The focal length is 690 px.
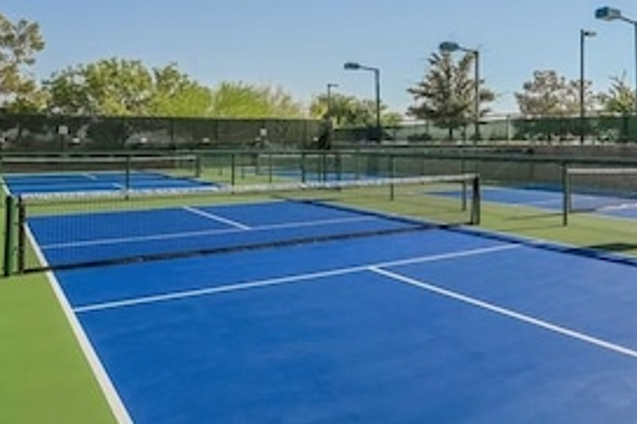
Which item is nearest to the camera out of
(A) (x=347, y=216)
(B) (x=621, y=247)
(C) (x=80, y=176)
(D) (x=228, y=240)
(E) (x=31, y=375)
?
(E) (x=31, y=375)

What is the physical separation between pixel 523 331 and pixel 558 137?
23.4 meters

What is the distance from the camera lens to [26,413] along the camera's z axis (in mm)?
5477

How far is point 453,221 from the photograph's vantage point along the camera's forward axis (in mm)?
14909

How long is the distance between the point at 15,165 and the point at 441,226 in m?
29.5

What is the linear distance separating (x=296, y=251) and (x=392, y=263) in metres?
2.04

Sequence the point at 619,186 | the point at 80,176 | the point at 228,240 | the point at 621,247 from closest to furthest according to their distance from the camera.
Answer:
the point at 621,247, the point at 228,240, the point at 619,186, the point at 80,176

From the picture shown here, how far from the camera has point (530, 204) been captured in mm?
18160

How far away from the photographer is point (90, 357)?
22.2 ft

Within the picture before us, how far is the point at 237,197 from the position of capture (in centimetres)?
2149

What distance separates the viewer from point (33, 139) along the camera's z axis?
38.4 m

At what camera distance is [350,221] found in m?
15.5

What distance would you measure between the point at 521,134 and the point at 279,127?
1833 cm

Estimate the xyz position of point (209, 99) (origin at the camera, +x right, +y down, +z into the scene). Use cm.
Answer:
(-1078, -1216, 7566)

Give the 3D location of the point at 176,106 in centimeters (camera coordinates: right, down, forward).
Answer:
(-1320, -1069, 7132)

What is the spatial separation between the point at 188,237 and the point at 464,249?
541cm

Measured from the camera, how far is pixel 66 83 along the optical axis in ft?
217

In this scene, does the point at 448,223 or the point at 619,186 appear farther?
the point at 619,186

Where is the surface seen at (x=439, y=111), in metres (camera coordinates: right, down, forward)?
(11.00, -9.10, 60.17)

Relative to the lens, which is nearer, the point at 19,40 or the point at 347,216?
the point at 347,216

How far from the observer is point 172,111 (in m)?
70.9

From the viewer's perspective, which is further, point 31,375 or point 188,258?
point 188,258

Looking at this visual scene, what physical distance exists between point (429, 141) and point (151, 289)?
27244 millimetres
